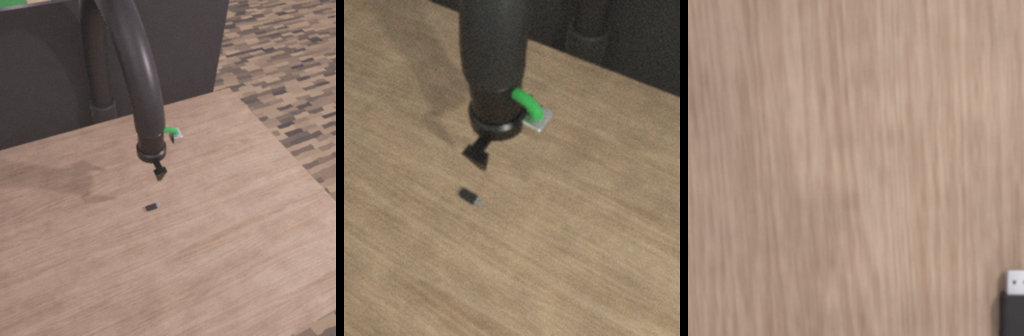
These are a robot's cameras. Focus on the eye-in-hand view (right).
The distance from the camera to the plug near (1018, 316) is 17.8 cm.
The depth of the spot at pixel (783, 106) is 19.7 cm.
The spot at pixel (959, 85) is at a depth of 18.6 cm.
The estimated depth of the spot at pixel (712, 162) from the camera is 20.3 cm.
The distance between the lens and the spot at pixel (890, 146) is 19.2 cm.
